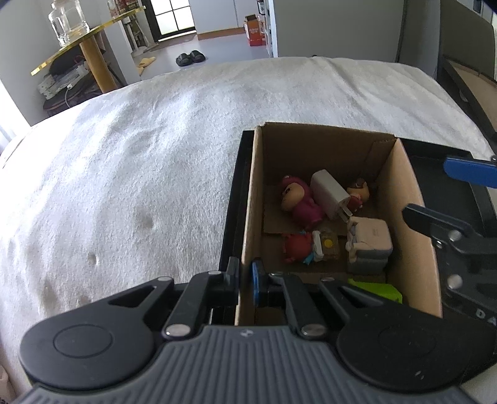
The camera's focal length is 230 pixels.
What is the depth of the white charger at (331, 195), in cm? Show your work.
Actual size ≈ 3.0 cm
Endpoints: (320, 206), (342, 186)
Size in pixels = sqrt((342 - 320)^2 + (206 - 186)^2) = 30 px
Distance = focal length * actual size / size in pixels = 230 * 3.0 / 30 = 23.0 cm
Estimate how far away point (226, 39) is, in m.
1.853
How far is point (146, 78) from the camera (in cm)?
157.2
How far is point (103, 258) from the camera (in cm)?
25.2
